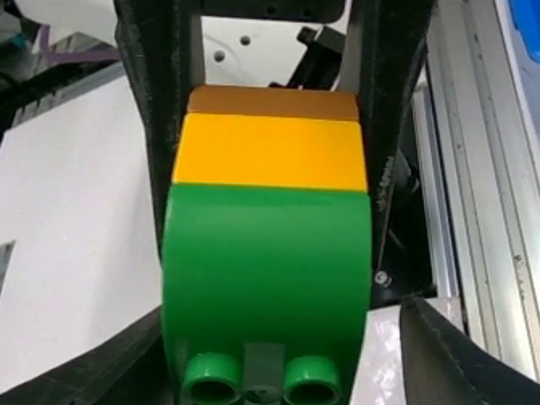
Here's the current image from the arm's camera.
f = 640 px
Could the fingertips reach the yellow brick @ (266, 152) by traveling at most 30 mm in a straight line? Answer yes or no.
=> No.
Toward the yellow brick @ (266, 152) in the image: is the green lego @ (266, 265) moved up or down?
=> up
